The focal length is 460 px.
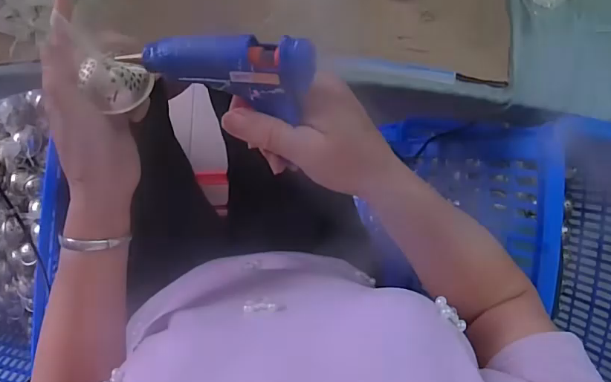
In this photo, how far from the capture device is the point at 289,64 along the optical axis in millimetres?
242

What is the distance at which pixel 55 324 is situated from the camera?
0.305 metres

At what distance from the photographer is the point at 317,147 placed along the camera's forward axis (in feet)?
0.919

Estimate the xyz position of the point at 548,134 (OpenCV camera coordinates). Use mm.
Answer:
(279, -64, 463)

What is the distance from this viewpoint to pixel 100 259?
0.313 m

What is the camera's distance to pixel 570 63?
1.575 ft

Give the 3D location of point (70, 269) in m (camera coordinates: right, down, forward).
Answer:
(-0.173, 0.059, 0.304)

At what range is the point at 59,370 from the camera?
300 millimetres

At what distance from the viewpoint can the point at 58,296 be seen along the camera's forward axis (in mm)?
305

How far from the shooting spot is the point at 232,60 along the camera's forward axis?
0.240 metres

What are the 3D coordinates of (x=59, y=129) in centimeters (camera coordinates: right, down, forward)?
(-16.3, -4.3, 27.2)

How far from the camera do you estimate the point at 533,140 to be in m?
0.493
